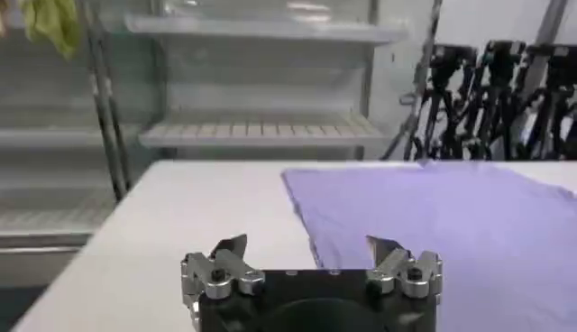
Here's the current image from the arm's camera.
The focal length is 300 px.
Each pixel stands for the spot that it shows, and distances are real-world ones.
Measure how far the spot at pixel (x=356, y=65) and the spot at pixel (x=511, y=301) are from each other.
1.19 m
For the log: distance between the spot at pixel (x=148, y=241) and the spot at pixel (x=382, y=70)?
1.29 m
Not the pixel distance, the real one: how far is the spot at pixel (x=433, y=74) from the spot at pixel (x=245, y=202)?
1.06 m
